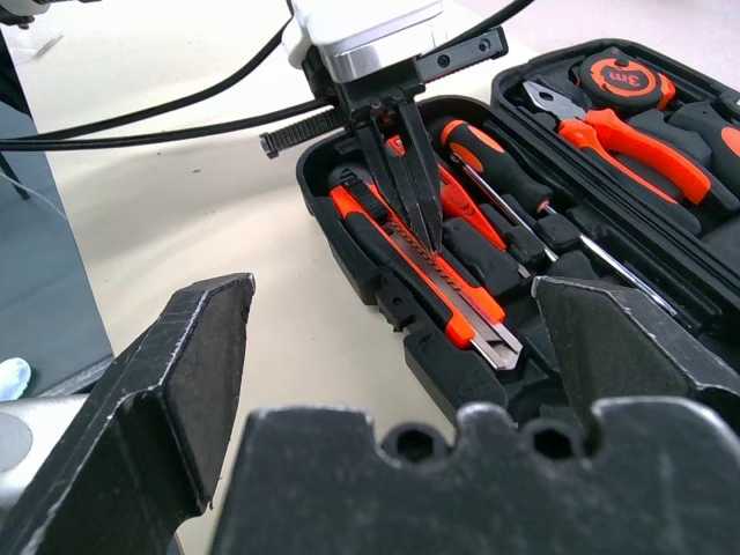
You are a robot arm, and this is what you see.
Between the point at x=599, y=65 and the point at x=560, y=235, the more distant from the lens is the point at x=599, y=65.
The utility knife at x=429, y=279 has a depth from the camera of 0.226 m.
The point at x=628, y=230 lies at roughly 0.242 m from the camera.
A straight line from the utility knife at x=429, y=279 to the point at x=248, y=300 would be 0.138 m long.
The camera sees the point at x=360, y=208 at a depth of 0.256 m.
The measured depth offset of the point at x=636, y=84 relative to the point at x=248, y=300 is 0.208 m.
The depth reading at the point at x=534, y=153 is 0.276 m.
